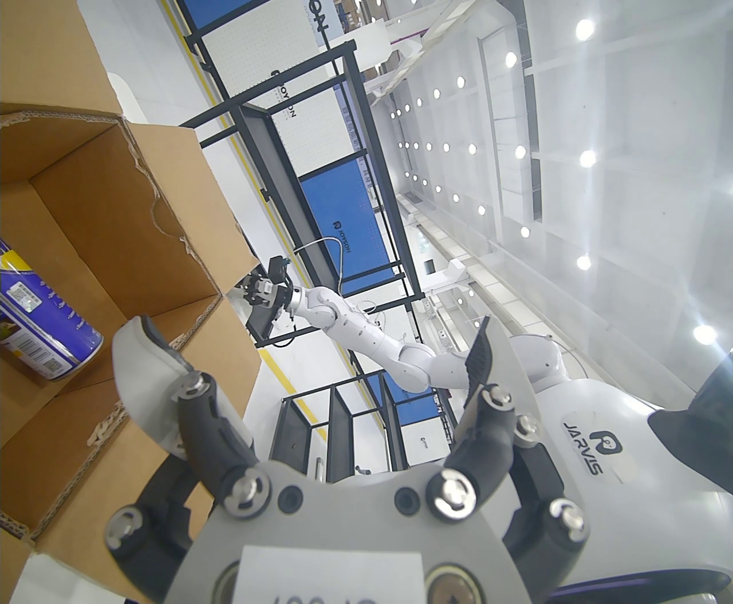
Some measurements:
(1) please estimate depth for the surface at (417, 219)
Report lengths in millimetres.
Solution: 6641 millimetres
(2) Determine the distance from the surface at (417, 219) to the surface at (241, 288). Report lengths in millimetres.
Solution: 6604 millimetres
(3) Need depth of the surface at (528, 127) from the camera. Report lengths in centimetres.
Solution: 415.7 centimetres
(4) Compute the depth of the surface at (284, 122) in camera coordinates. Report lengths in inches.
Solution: 101.9 inches
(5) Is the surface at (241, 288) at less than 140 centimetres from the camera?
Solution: yes
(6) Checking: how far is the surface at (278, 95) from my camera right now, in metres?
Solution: 2.382 metres
